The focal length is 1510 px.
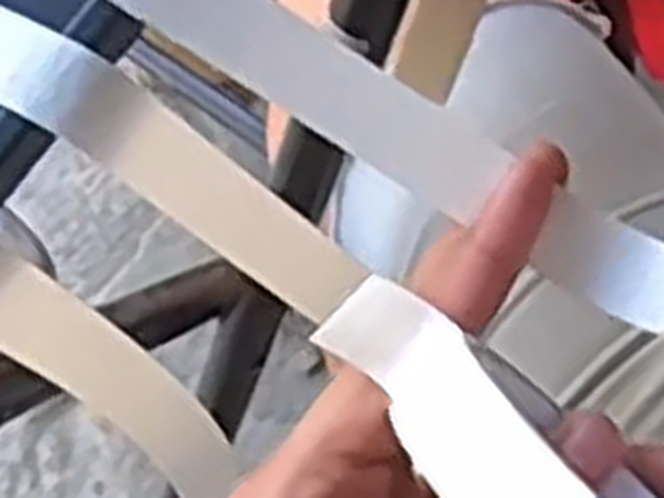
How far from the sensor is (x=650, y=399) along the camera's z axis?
0.521m

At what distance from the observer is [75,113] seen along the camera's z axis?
0.308 metres

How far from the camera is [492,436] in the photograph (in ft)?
0.816

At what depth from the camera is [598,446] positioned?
0.311 meters

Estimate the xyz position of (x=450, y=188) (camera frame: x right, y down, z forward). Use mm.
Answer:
(25, -13, 315)

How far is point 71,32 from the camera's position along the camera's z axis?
310 millimetres

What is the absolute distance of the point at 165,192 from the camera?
0.329m

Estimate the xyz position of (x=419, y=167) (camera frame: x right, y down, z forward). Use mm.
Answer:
(18, -17, 315)

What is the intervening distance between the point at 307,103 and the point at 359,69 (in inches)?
0.51

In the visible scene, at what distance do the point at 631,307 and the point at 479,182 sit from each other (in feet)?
0.133

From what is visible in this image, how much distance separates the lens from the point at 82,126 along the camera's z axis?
309 millimetres

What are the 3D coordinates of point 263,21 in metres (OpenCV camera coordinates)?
(-0.014, -0.047, 0.311)

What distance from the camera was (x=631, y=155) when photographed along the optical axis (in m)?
0.590

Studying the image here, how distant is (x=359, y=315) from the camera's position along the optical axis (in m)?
0.291
